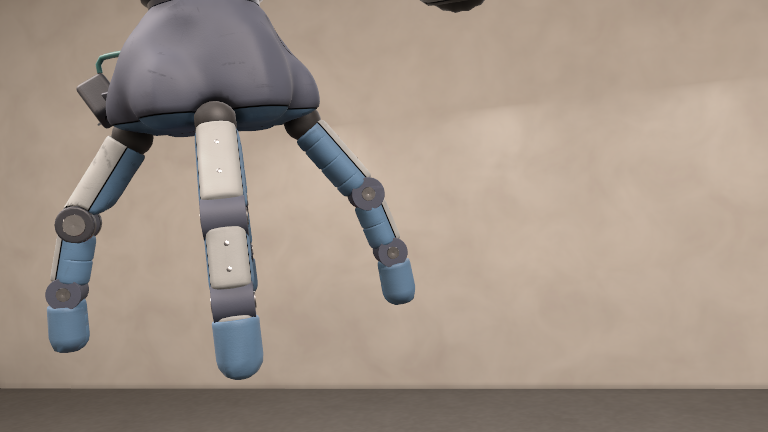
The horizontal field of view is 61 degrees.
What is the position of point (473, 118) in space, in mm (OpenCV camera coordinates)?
(569, -620, 4105)

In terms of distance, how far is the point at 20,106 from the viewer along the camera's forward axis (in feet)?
16.547

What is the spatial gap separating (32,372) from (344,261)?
2.815 meters

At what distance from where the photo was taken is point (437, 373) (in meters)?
4.264

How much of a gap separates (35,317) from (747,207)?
512.5cm

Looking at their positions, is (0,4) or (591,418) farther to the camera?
(0,4)

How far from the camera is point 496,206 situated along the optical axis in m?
4.098

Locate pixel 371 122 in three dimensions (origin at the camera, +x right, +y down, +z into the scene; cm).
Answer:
(-8.3, -62.1, 428.7)

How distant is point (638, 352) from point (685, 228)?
2.616 ft

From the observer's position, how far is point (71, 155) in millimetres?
4942

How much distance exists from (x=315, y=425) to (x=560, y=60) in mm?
2633

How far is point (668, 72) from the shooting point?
378.4 cm

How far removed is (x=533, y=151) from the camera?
13.179ft

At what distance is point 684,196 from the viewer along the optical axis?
3.800 metres

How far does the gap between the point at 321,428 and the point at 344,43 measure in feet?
8.027

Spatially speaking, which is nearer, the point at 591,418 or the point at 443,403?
the point at 591,418

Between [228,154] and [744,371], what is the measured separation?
4.220m

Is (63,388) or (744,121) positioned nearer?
(744,121)

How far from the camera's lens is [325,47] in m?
4.343

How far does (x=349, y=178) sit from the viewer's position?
13.15 inches

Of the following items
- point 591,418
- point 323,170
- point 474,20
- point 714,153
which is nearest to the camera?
point 323,170

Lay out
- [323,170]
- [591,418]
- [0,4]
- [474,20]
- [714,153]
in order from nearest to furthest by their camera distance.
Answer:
1. [323,170]
2. [591,418]
3. [714,153]
4. [474,20]
5. [0,4]

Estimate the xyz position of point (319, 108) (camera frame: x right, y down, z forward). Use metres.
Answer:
(-0.437, -0.729, 4.380)
